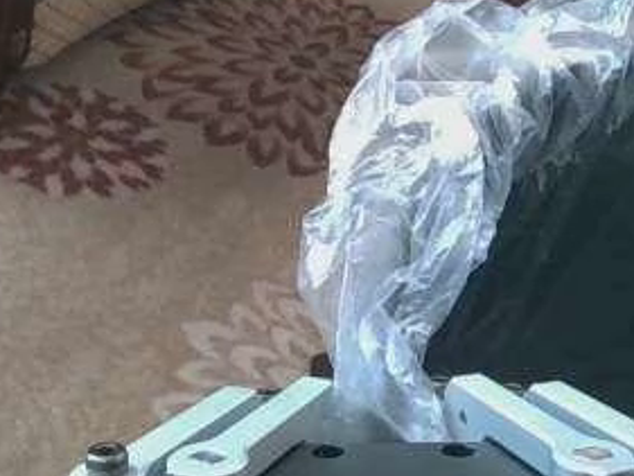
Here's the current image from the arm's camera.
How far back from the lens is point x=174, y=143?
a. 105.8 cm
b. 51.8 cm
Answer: a.
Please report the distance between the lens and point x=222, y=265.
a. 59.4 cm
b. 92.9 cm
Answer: b.
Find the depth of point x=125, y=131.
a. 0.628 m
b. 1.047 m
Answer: b.
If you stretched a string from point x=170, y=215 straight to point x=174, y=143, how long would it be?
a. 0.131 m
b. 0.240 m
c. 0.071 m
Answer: a.
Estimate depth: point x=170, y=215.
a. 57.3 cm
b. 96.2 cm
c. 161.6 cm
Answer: b.
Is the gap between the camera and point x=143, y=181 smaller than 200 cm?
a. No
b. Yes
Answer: b.
